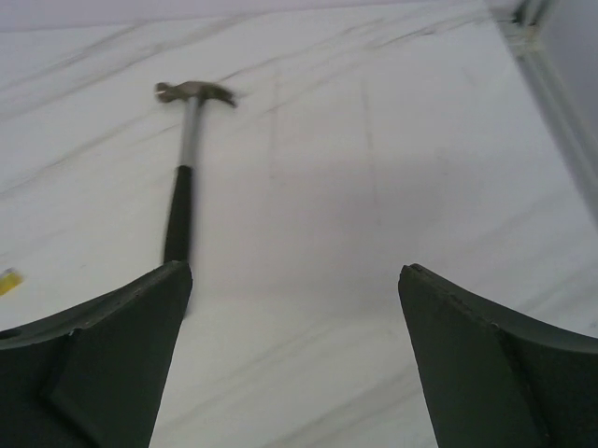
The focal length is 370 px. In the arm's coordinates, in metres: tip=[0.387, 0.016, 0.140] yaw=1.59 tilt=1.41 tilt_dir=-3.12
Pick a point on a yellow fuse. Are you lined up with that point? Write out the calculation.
Yellow fuse: pixel (11, 279)
Going straight down, the gripper lands at: (302, 343)
Gap right in the picture ≈ -0.233 m
Gap up in the picture ≈ 0.051 m
Picture right, in the arm's axes = (cos(yaw), sin(yaw)) = (cos(1.59), sin(1.59)) = (-0.019, 1.000)
Picture up, in the arm's axes = (-sin(yaw), cos(yaw)) = (-1.000, -0.019)
Move = gap right × picture right + gap up × picture up = -0.233 × (-0.019, 1.000) + 0.051 × (-1.000, -0.019) = (-0.047, -0.234) m
New position = tip + move = (0.387, 0.016) + (-0.047, -0.234) = (0.340, -0.218) m
Distance to move = √((-0.047)² + (-0.234)²) = 0.239 m
Lined up (within 0.02 m)? 0.239 ≥ 0.02, so no
